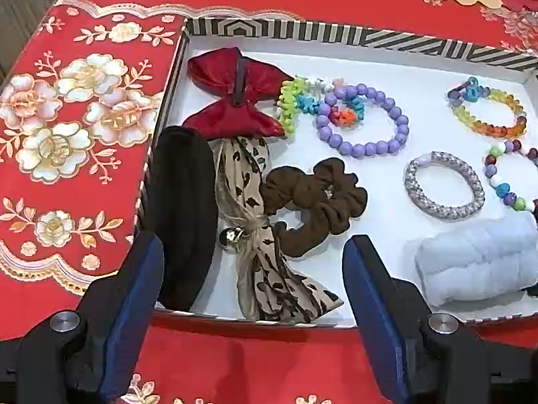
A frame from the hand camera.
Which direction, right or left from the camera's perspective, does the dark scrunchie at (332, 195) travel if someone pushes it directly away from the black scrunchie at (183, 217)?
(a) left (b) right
(b) right
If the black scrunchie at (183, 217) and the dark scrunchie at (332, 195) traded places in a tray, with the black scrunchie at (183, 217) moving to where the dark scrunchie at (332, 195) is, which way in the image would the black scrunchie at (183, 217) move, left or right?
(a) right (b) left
(a) right
